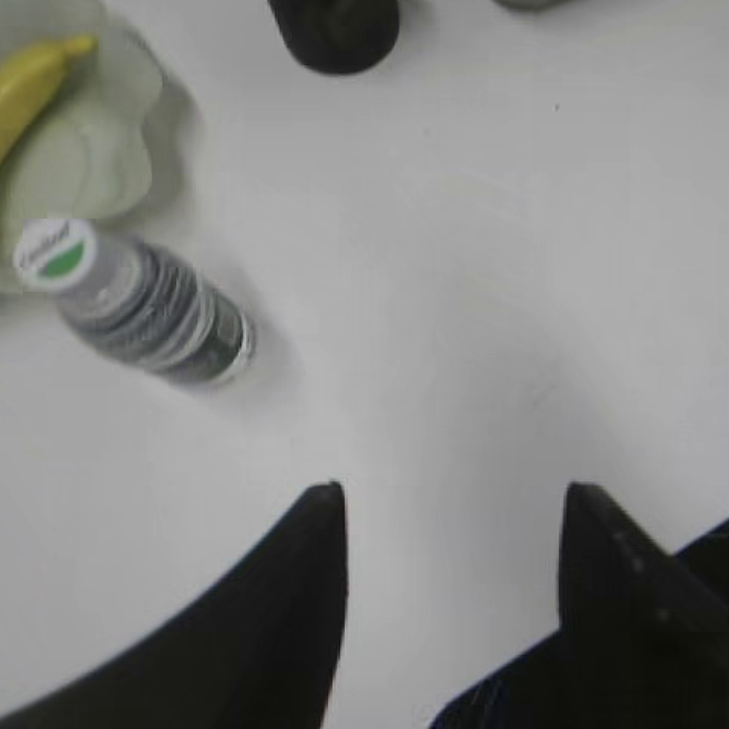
measured depth of the bottle located at column 148, row 312 (metres) = 0.307
sideways offset of the bottle located at column 148, row 312 from fingertips (metres; count right as positive) = -0.122
